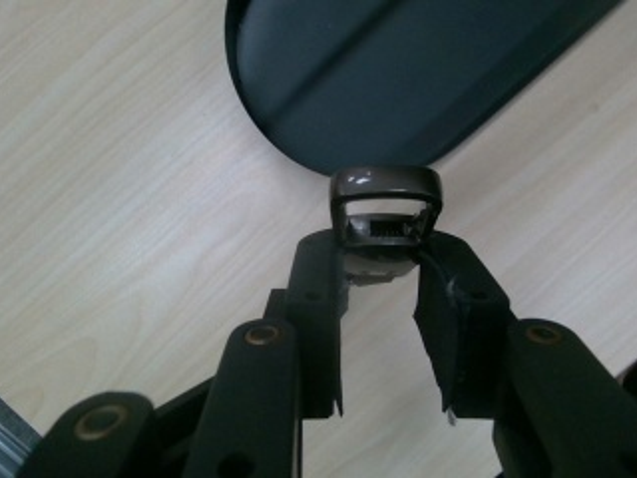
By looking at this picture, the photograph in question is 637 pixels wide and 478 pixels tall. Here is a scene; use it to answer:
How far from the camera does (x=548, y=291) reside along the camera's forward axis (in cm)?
27.5

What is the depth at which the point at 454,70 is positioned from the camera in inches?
10.15

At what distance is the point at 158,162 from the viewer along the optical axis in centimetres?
26.6

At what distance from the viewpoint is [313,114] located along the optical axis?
0.859 feet

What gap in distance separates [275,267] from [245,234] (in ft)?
0.092

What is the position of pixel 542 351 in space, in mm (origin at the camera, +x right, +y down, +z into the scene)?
(35, 17, 65)

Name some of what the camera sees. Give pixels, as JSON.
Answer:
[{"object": "dark key fob", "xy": [385, 208]}]

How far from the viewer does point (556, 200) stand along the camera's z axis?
26.8 cm

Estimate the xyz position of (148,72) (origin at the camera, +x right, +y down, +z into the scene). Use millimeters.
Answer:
(-101, -99, 261)

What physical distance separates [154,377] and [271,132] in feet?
0.570

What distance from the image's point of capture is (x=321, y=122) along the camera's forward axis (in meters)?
0.262

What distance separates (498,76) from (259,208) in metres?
0.167

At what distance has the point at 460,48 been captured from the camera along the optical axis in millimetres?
256

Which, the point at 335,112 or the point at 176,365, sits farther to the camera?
the point at 176,365

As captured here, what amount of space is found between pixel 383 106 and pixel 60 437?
243 millimetres

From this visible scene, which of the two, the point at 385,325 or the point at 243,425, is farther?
the point at 385,325

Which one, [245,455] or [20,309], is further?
[20,309]

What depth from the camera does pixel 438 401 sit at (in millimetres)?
285
